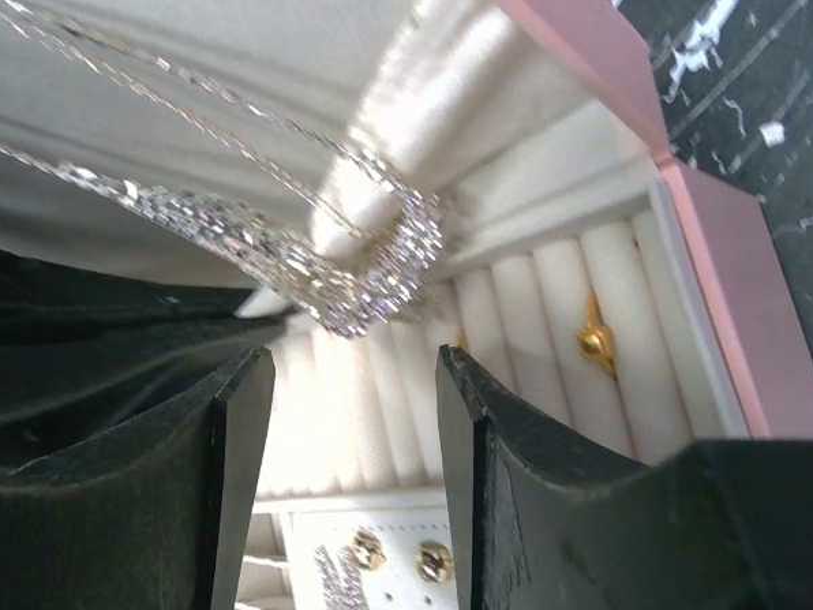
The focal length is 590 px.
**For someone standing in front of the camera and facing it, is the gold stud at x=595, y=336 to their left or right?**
Left

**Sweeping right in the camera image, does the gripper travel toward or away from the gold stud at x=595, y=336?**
Toward

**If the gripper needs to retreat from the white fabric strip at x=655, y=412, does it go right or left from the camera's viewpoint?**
Left

